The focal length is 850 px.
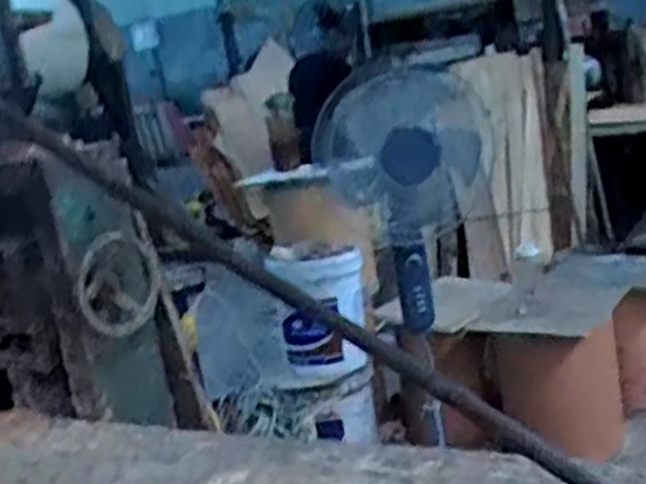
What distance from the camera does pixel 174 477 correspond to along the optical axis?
113.7 centimetres

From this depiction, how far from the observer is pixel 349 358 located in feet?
8.19

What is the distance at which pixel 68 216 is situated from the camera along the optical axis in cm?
136.1

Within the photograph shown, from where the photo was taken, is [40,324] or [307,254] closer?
[40,324]

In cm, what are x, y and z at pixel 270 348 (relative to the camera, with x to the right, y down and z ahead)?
(-16.9, 34.9, 277.5)

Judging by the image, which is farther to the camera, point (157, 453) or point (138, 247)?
point (138, 247)

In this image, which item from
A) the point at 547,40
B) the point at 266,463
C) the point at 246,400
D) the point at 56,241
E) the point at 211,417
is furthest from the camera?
the point at 547,40

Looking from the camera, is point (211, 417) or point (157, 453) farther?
point (211, 417)

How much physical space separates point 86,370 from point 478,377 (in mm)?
1506

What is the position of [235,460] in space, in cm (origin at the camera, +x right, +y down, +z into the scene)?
(-11.7, 29.3, 114.4)

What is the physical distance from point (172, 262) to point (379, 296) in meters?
0.72

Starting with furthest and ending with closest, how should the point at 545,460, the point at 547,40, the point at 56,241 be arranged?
the point at 547,40 → the point at 56,241 → the point at 545,460

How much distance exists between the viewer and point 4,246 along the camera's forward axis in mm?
1390

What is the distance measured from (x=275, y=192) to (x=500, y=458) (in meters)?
1.68

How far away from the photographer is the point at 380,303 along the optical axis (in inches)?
109.00

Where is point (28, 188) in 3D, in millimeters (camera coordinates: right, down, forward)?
(-448, -81, 1306)

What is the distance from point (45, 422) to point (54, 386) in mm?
119

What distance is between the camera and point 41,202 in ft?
4.30

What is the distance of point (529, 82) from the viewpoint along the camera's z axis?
8.333 ft

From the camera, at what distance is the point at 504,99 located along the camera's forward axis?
263.3 centimetres

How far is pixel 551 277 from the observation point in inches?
108.57

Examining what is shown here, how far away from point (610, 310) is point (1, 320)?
200.5 cm

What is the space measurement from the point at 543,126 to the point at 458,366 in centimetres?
81.5
